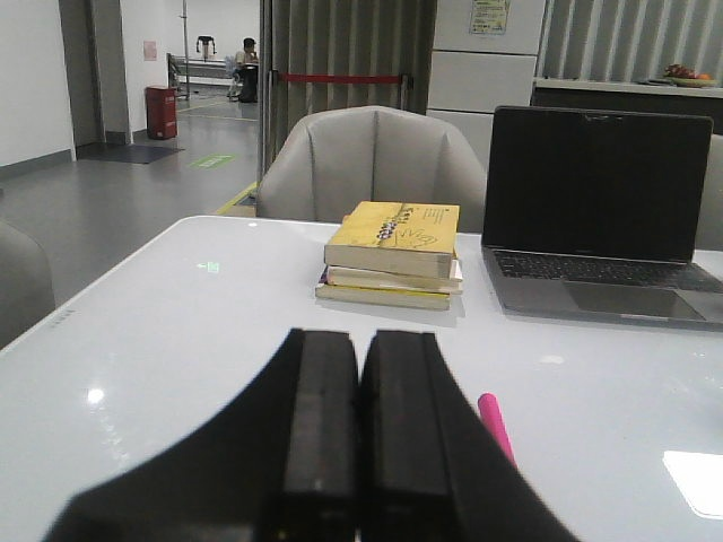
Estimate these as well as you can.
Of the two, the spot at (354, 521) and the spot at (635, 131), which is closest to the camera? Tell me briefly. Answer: The spot at (354, 521) is in front.
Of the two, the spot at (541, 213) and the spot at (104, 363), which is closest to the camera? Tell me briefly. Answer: The spot at (104, 363) is in front.
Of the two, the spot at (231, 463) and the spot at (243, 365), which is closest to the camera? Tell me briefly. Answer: The spot at (231, 463) is in front.
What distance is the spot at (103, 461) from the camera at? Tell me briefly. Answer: About 37.6 cm.
